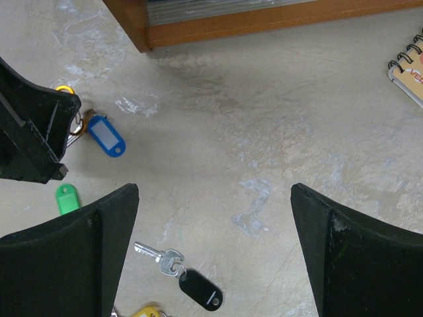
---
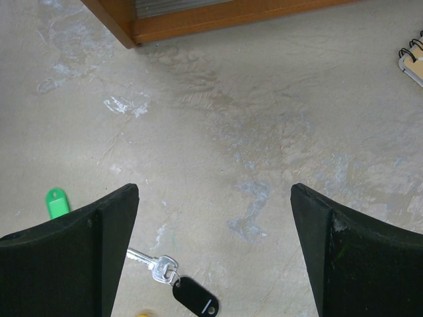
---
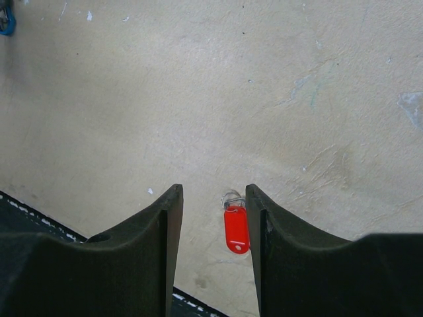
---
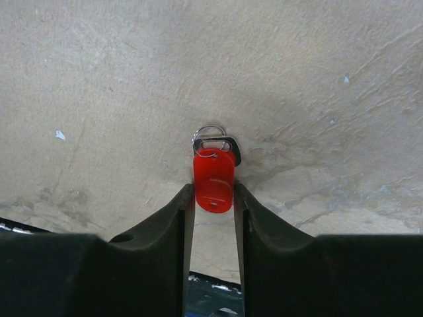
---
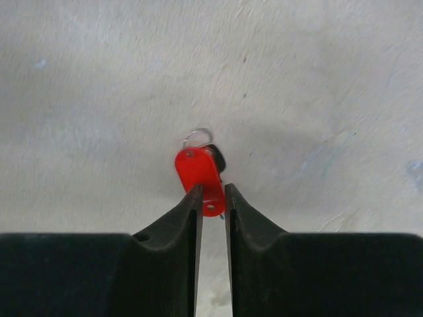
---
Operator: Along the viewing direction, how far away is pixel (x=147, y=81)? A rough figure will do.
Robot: 13 centimeters.
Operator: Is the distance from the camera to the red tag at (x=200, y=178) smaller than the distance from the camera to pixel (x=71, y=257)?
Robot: Nope.
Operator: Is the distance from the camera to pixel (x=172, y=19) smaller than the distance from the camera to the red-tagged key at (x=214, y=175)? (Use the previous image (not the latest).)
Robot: Yep.
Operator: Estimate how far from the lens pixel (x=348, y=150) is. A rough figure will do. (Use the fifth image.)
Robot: 16 centimeters.
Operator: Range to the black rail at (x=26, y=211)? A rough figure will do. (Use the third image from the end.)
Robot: 32 centimeters.
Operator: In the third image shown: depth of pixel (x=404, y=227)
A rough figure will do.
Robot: 19 centimeters.
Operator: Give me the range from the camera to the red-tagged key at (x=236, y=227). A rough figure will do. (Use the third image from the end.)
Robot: 23 centimeters.
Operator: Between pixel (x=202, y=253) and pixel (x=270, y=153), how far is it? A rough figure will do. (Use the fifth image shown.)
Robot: 8 centimeters.
